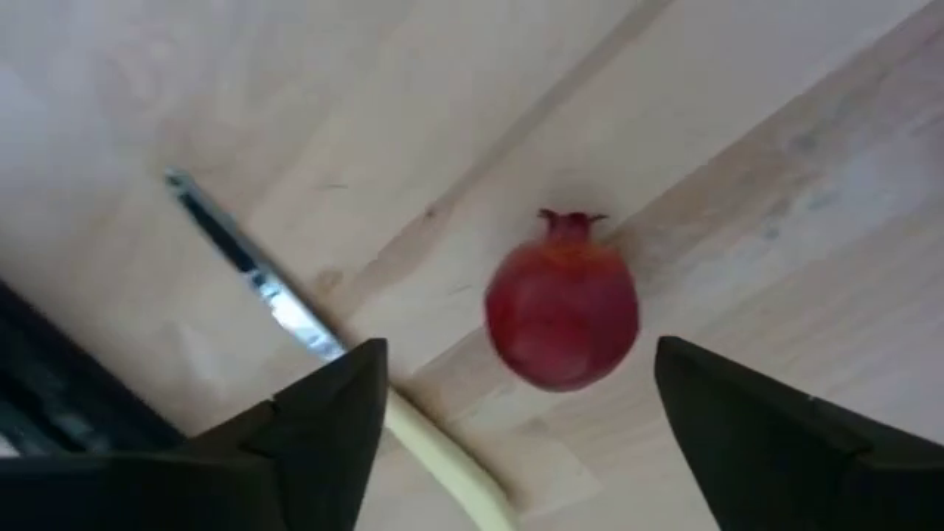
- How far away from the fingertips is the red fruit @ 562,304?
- 3.6 cm
